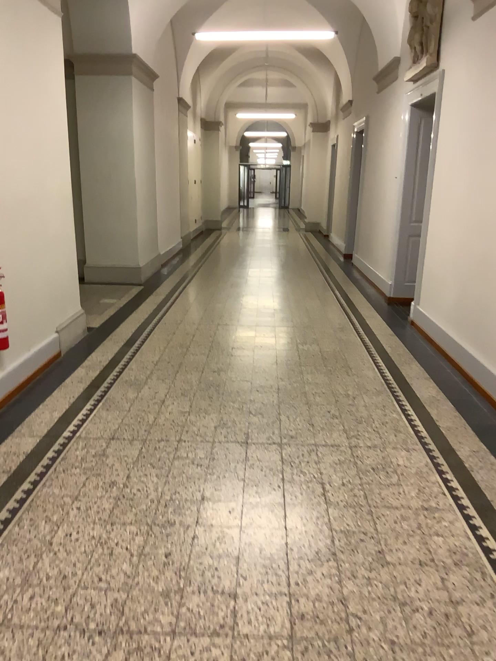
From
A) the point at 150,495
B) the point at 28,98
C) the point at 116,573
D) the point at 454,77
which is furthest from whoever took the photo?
the point at 454,77

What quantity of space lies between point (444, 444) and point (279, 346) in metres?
2.01

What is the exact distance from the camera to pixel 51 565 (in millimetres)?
2170

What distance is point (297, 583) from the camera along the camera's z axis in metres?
2.11

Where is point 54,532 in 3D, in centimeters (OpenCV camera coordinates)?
(-83, 90, 237)

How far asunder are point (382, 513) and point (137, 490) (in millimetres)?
1179

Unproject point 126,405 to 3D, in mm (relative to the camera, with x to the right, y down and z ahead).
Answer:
(-806, 550, 3684)

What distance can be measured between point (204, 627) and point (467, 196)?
13.0 feet

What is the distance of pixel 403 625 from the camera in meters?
1.92

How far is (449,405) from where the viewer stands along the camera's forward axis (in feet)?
12.5

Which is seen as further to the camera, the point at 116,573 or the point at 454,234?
the point at 454,234

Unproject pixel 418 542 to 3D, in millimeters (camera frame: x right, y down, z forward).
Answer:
(734, 938, 2357)

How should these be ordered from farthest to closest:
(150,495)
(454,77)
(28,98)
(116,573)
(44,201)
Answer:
1. (454,77)
2. (44,201)
3. (28,98)
4. (150,495)
5. (116,573)

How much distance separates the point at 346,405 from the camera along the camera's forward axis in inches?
149

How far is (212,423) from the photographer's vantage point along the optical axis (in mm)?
3453

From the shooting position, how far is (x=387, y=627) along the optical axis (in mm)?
1906

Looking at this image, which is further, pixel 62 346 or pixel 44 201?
pixel 62 346

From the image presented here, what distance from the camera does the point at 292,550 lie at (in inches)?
90.3

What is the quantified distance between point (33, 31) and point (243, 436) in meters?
3.38

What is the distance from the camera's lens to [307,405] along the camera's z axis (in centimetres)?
376

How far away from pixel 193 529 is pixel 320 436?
1140mm

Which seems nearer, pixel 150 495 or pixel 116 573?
pixel 116 573

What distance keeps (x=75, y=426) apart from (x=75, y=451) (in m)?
0.34
